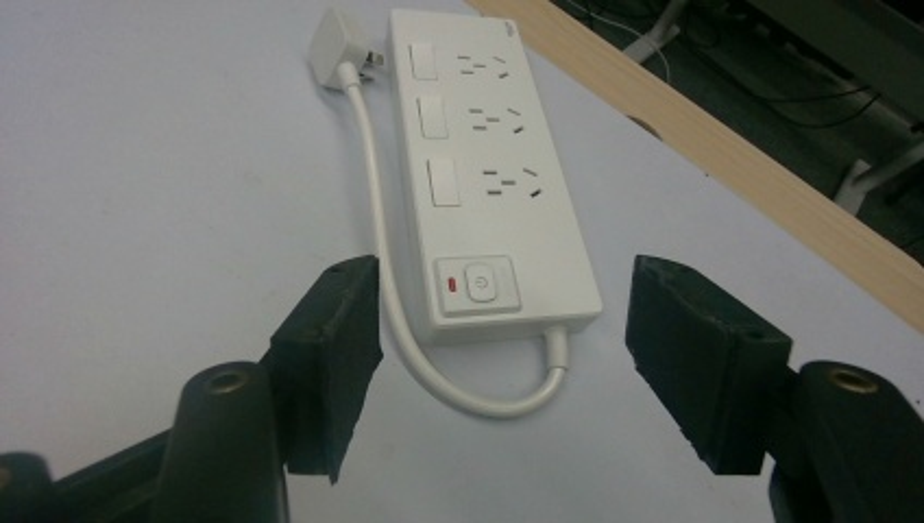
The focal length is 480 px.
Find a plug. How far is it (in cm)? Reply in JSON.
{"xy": [338, 49], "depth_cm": 26.5}
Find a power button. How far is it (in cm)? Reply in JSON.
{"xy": [480, 273], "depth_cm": 22.0}
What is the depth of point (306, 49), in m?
0.300
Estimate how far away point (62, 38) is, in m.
0.262
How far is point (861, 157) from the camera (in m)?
1.442
